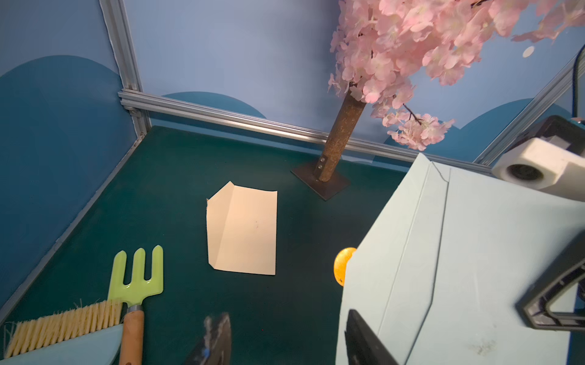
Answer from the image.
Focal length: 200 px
### If the camera may only move in a straight line, which of the green garden fork at [136, 278] or the envelope at [459, 269] is the longer trip to bump?
the green garden fork

### Should a rope on the envelope at [459, 269] be pulled rightwards to centre it in the frame?
no

### If a person looks straight into the lens, is the brush at [63, 325] on their right side relative to the envelope at [459, 269]?
yes

### Rebuilding this photo as paper cutout layers, should the brush at [63, 325] be placed behind the envelope at [459, 269]?
yes

### Scanning the photo from top to bottom, which of the brush at [63, 325] or the envelope at [459, 269] would you reach first?
the envelope

### Relative to the green garden fork at [136, 278], is steering to the right a move away from or toward it?
away from

